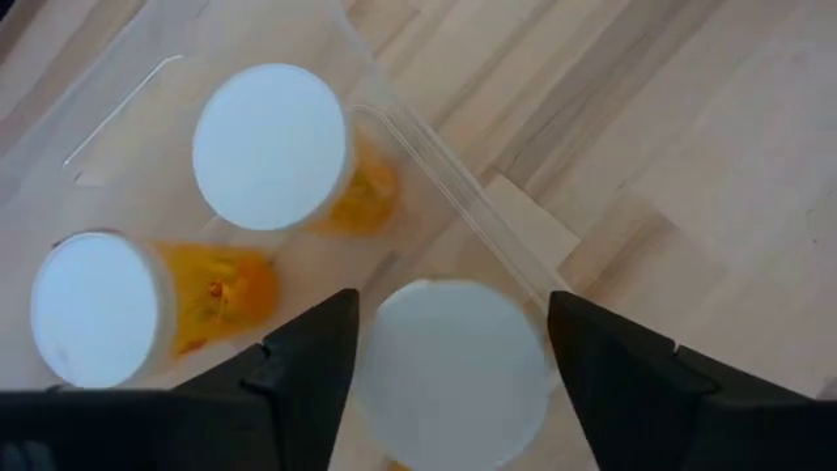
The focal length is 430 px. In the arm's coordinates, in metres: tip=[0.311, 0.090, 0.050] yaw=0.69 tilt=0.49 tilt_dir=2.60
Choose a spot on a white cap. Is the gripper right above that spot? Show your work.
White cap: pixel (379, 378)
Where the gripper would land: (460, 313)
Error right in the image ≈ -0.016 m
Error up in the image ≈ -0.013 m
Image right, in the arm's axes = (cos(yaw), sin(yaw)) = (cos(0.69), sin(0.69)) = (0.771, 0.637)
Image up, in the arm's axes = (-sin(yaw), cos(yaw)) = (-0.637, 0.771)
Move = error right · image right + error up · image up = -0.016 · (0.771, 0.637) + (-0.013) · (-0.637, 0.771) = (-0.004, -0.020) m
Goal = tip + move = (0.311, 0.090) + (-0.004, -0.020) = (0.307, 0.070) m
Distance to move = √((-0.004)² + (-0.020)²) = 0.02040 m
Lined up (within 0.02 m)? 0.02040 ≥ 0.02, so no
